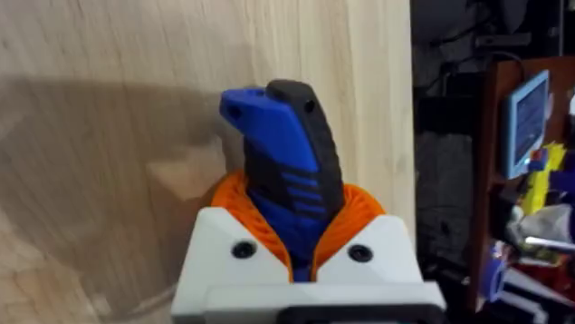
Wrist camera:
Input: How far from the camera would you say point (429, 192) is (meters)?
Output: About 2.10 meters.
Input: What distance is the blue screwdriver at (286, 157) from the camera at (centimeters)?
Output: Depth: 16 centimeters.
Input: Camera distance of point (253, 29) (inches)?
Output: Roughly 7 inches from the viewpoint.
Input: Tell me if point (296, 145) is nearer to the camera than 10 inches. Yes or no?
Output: yes
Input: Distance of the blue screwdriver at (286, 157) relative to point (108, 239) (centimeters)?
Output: The distance is about 9 centimeters.
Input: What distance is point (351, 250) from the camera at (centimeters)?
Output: Roughly 13 centimeters from the viewpoint.
